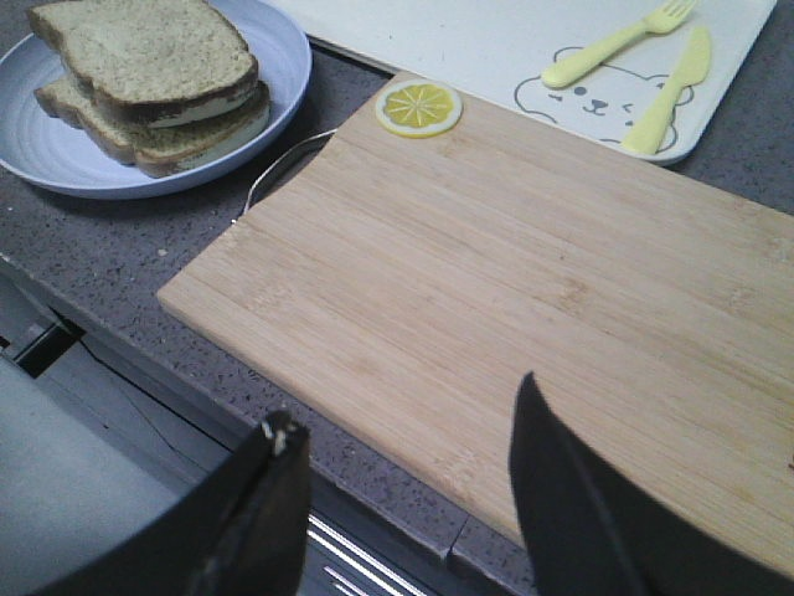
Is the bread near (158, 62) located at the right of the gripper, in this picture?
no
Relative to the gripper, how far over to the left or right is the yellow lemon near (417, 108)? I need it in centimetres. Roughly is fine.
It comes to 1 cm right.
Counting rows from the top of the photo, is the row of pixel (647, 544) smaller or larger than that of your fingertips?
The row number is larger for pixel (647, 544).
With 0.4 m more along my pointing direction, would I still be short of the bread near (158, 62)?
no
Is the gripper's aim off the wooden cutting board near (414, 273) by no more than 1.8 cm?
no
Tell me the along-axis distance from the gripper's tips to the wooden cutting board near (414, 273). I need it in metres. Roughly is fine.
The wooden cutting board near (414, 273) is 0.22 m ahead.
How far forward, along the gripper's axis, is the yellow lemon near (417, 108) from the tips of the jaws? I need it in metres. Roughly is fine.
The yellow lemon near (417, 108): 0.33 m.
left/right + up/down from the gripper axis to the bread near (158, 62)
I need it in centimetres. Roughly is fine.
The alignment correction needed for the bread near (158, 62) in the gripper frame is 15 cm left and 7 cm up.
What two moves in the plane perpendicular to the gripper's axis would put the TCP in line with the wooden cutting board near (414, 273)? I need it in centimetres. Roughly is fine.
To line the gripper up with the wooden cutting board near (414, 273) in its own frame, it should move 1 cm right and 4 cm down.
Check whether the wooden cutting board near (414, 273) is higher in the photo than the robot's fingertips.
Yes.
